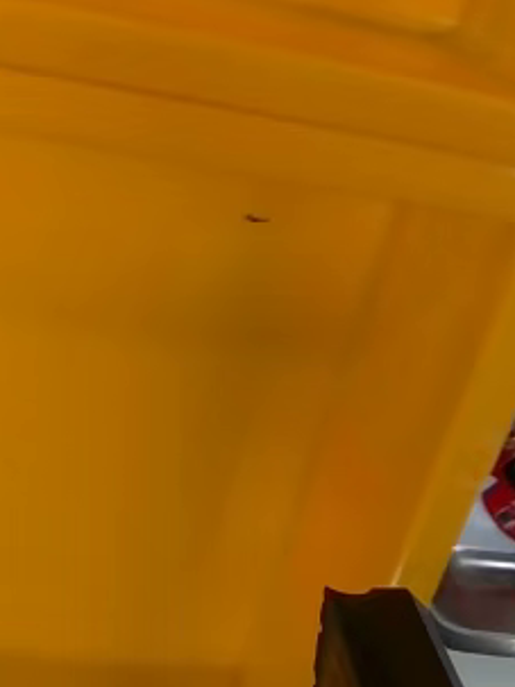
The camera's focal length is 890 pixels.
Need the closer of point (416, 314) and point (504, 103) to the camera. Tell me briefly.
Should be point (504, 103).
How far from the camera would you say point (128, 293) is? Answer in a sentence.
That's 0.292 m.
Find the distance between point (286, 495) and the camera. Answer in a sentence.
That's 0.350 m.
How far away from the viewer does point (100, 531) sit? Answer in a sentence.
Its depth is about 0.339 m.
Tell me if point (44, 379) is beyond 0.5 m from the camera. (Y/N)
N
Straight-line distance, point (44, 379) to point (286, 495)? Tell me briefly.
Straight line: 0.105 m.
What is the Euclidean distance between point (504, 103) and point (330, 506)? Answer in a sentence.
I get 0.165 m.
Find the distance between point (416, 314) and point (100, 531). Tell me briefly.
About 0.142 m.
